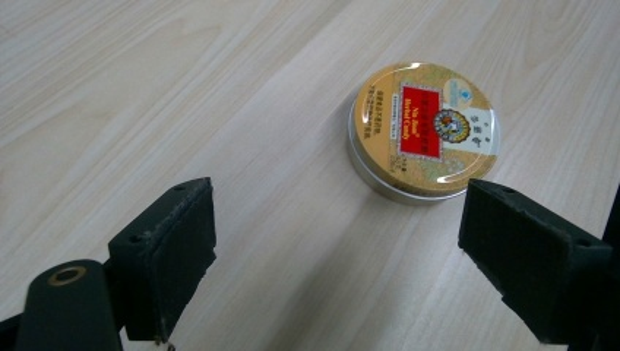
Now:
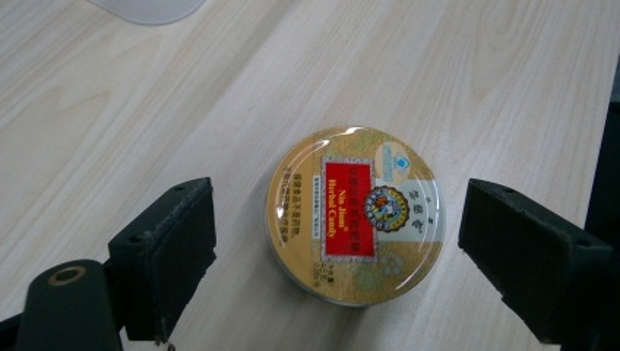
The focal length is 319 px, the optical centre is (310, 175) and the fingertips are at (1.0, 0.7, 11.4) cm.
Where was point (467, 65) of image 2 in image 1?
[521, 41]
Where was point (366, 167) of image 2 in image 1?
[436, 94]
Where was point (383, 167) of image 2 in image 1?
[450, 96]
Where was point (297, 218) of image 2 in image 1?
[379, 122]
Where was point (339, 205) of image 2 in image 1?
[413, 118]
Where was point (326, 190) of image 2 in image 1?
[403, 106]
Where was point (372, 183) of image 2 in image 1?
[440, 106]
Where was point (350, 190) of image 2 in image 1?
[422, 109]
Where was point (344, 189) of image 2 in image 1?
[417, 107]
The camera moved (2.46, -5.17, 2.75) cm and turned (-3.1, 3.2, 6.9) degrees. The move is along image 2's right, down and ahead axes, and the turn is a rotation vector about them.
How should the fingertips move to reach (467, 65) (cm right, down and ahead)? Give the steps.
In image 1: (521, 41)
Lens distortion: small
Corrected for the turn = (521, 41) rotated by (3.1, -3.2, -6.9) degrees = (483, 2)
Disparity in y = 2 - 65 = -63 px
Pixels from centre = 2 - 175 = -173 px
Depth = (focal length * move down - pixels from centre * move ahead) / disparity = (319 * (-5.17) - (-173) * 2.75) / (-63) = (-1649.23 - (-475.75)) / (-63) = -1173.48 / (-63) = 18.6 cm
Right of the camera ≈ 9.3 cm
Down from the camera ≈ -6.5 cm
Offset = (right, down, depth) - fingertips = (9.3, -6.5, 18.6) - (1.0, 0.7, 11.4) = (8.3, -7.2, 7.2) cm
Between the fingers? no
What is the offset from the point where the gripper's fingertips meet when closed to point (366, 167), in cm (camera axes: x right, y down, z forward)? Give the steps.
In image 1: (436, 94)
Lens distortion: small
Corrected for the turn = (436, 94) rotated by (3.1, -3.2, -6.9) degrees = (406, 64)
Disparity in y = 64 - 167 = -103 px
Pixels from centre = 64 - 175 = -111 px
Depth = (focal length * move down - pixels from centre * move ahead) / disparity = (319 * (-5.17) - (-111) * 2.75) / (-103) = (-1649.23 - (-305.25)) / (-103) = -1343.98 / (-103) = 13.0 cm
Right of the camera = (x - centre x) * depth / focal length = (366 - 310) * 13.0 / 319 = 2.3 cm
Down from the camera = (y - centre y) * depth / focal length = (167 - 175) * 13.0 / 319 = -0.3 cm
Offset = (right, down, depth) - fingertips = (2.3, -0.3, 13.0) - (1.0, 0.7, 11.4) = (1.3, -1.0, 1.6) cm
Between the fingers? no
